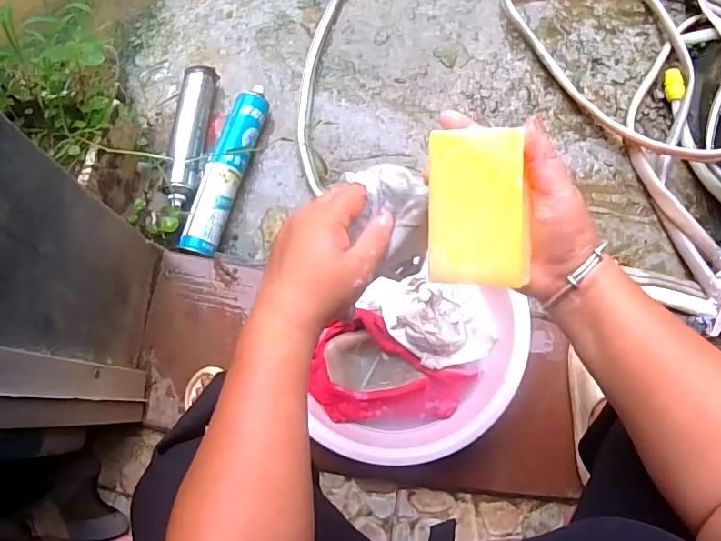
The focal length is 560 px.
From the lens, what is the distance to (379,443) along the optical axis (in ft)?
2.270

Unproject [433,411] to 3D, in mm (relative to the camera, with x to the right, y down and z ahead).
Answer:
(97, 193, 751)

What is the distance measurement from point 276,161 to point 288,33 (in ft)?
0.951

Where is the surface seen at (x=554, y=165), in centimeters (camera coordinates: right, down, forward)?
(12.1, -6.8, 33.6)

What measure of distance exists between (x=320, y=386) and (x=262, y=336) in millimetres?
396

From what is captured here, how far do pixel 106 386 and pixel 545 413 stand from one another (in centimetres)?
61.2

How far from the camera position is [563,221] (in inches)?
13.29

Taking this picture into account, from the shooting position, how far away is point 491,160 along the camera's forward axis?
35.0 cm

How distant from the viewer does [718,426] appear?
279 millimetres

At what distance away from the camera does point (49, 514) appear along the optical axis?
754mm

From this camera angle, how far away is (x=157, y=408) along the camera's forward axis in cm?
79.9

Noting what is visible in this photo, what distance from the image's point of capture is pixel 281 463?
32.0 centimetres

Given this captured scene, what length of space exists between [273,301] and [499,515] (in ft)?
1.899

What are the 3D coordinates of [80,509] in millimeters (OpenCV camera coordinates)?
(-474, 366, 766)

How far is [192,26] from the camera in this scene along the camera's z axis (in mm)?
1032

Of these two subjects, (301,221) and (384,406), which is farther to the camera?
(384,406)

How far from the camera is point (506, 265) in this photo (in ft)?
1.158

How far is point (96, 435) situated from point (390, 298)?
20.05 inches

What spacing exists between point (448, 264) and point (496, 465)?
50.6cm
